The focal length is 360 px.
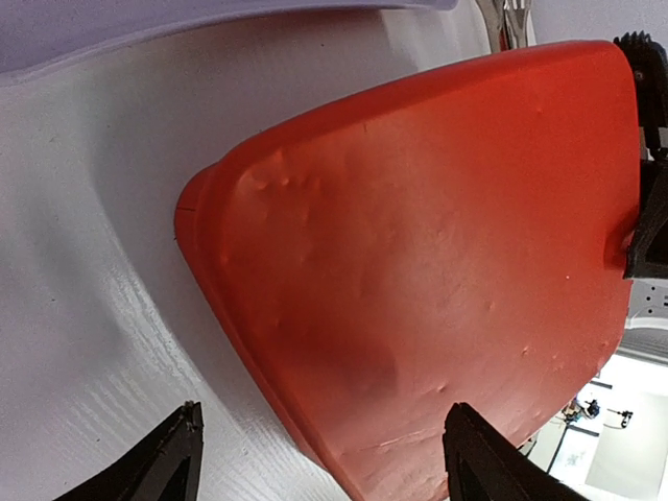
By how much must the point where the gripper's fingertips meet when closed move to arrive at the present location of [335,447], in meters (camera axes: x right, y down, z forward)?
(0.004, 0.012, 0.008)

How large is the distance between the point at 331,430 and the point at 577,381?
15.0 centimetres

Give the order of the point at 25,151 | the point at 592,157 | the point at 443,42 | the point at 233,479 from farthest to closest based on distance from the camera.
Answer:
the point at 443,42
the point at 233,479
the point at 592,157
the point at 25,151

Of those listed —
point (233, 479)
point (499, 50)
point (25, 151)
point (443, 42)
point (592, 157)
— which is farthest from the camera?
point (499, 50)

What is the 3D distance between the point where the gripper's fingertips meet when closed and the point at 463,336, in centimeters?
5.3

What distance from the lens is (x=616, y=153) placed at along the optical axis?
0.379 ft

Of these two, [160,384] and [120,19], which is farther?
[160,384]

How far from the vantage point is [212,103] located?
0.390 ft

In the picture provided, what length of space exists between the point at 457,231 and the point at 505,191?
23mm

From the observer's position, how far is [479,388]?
11.9cm

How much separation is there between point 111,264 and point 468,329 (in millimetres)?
119

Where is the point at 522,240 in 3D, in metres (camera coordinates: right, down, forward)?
(0.067, -0.001, 0.107)

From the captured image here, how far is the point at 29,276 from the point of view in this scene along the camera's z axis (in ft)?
0.27

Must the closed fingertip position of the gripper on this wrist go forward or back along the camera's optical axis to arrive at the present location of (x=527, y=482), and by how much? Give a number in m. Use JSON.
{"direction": "back", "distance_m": 0.041}

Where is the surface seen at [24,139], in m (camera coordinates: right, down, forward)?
(-0.089, -0.031, 0.076)

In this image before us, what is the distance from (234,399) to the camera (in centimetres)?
14.4

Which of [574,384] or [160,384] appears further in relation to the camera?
[574,384]

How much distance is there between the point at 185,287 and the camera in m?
0.12

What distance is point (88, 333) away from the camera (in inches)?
3.86

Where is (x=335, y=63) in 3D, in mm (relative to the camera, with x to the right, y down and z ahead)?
(6, -87, 157)

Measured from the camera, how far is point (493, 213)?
10.0 cm

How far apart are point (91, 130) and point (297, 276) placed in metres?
0.08

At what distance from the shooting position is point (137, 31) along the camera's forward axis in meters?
0.09

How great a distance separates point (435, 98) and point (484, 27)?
0.29m

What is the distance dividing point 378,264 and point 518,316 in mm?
67

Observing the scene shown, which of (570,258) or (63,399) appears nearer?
(63,399)

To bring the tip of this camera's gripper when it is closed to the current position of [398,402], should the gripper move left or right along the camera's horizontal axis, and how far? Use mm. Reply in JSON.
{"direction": "right", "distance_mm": 24}
